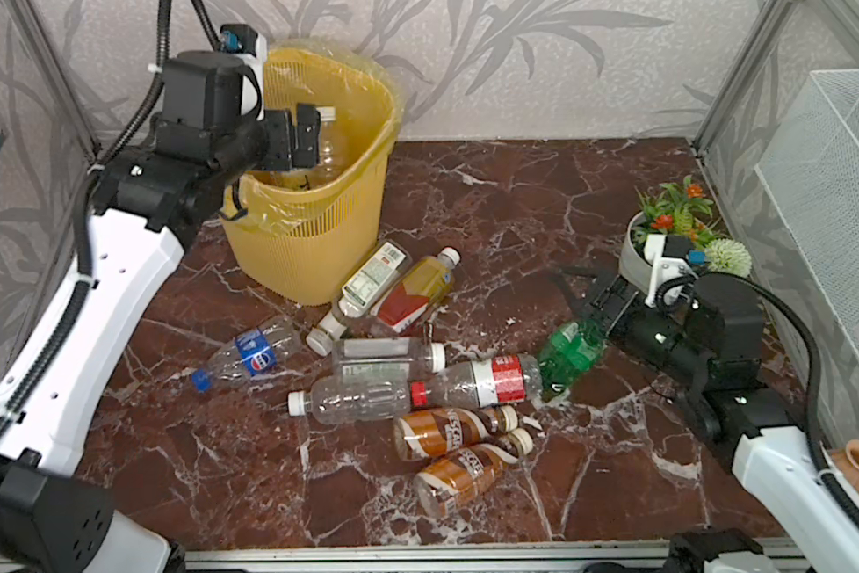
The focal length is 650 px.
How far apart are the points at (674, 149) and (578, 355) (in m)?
0.517
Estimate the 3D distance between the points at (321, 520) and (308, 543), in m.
0.030
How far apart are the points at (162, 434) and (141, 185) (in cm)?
51.9
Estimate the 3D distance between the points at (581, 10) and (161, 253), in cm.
83.9
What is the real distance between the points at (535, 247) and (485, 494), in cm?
41.5
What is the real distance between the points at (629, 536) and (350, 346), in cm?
42.9
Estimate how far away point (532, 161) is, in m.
1.211
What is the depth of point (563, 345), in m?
0.933
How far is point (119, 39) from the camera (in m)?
1.094
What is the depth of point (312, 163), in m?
0.679
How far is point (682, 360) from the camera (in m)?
0.671
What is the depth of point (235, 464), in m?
0.859
